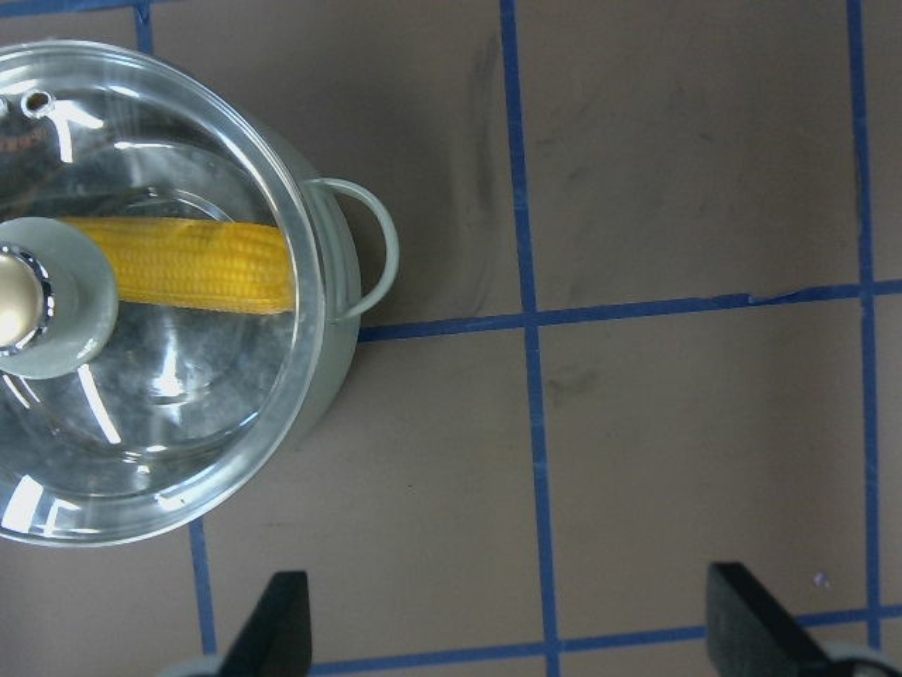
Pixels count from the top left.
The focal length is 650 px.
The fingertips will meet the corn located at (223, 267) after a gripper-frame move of 13.5 cm to the left, 7.9 cm up and 19.5 cm forward.
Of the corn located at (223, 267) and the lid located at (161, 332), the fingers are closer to the corn.
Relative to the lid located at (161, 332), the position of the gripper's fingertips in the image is lower.
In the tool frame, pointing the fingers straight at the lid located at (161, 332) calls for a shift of 19.4 cm to the left and 4.0 cm up.
